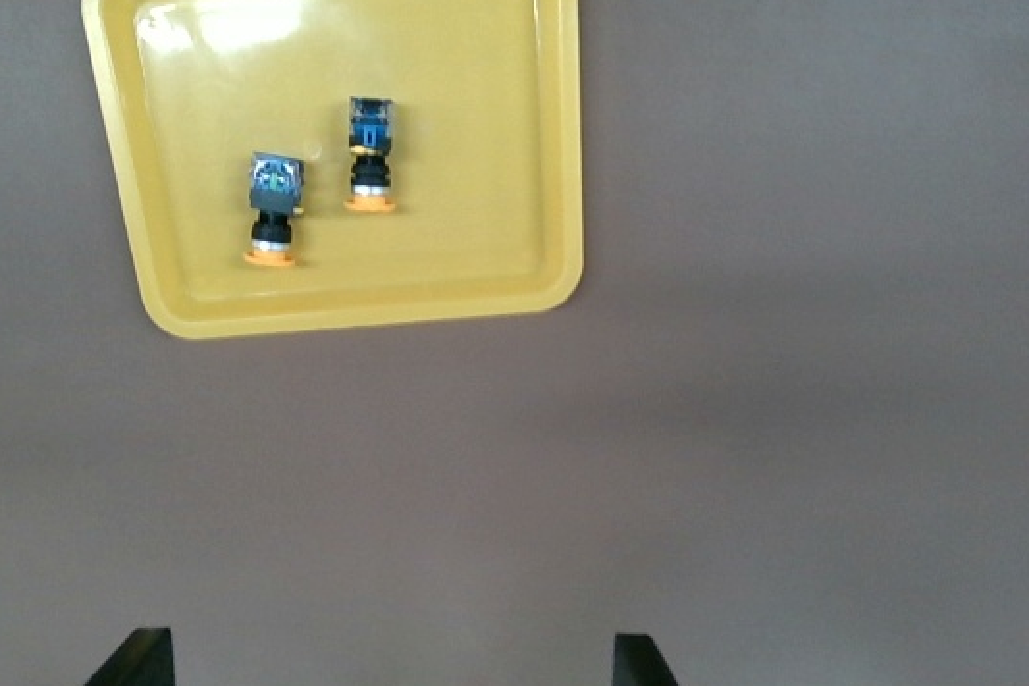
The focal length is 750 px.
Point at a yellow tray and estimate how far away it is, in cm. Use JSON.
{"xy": [228, 51], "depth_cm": 53.3}
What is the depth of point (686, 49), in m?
0.538
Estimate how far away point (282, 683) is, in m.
0.706
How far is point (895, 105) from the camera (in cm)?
55.3
